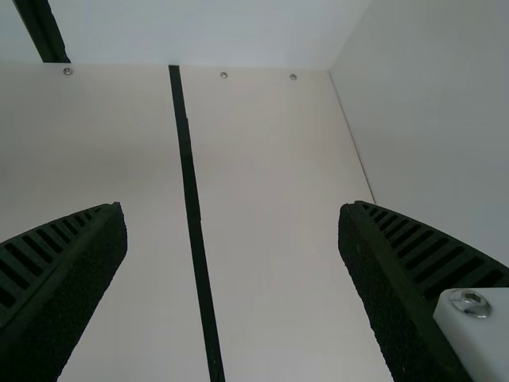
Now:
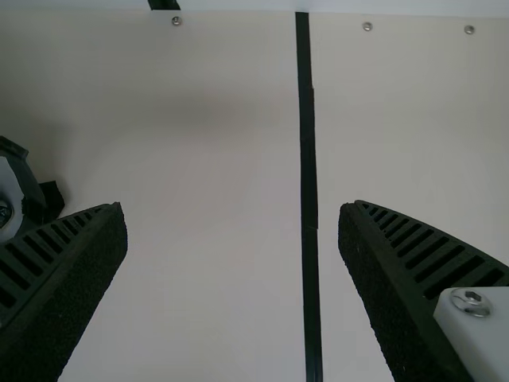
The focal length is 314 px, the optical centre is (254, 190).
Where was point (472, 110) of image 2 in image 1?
[302, 128]
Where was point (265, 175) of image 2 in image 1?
[154, 185]
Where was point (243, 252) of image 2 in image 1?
[141, 246]
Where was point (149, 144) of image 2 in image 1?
[48, 169]
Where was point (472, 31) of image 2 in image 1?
[295, 78]
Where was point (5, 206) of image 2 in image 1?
out of view
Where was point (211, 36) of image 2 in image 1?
[100, 83]
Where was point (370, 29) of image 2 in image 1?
[226, 77]
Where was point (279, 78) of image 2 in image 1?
[160, 112]
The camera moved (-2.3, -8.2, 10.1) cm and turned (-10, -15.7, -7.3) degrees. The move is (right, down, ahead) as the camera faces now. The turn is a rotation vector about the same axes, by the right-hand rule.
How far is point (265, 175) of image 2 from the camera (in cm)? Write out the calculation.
In image 1: (154, 185)
Lens distortion: small
Corrected for the turn = (154, 185) rotated by (10, 15.7, 7.3) degrees = (247, 124)
Shift in y = 124 − 175 = -51 px
Pixels from centre = 124 − 190 = -66 px
Depth = (focal length × move down − pixels from centre × move ahead) / shift = (314 × (-8.2) − (-66) × 10.1) / (-51) = (-2574.8 − (-666.6)) / (-51) = -1908.2 / (-51) = 37.4 cm
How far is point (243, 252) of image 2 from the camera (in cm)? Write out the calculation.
In image 1: (141, 246)
Lens distortion: small
Corrected for the turn = (141, 246) rotated by (10, 15.7, 7.3) degrees = (230, 180)
Shift in y = 180 − 252 = -72 px
Pixels from centre = 180 − 190 = -10 px
Depth = (focal length × move down − pixels from centre × move ahead) / shift = (314 × (-8.2) − (-10) × 10.1) / (-72) = (-2574.8 − (-101)) / (-72) = -2473.8 / (-72) = 34.4 cm
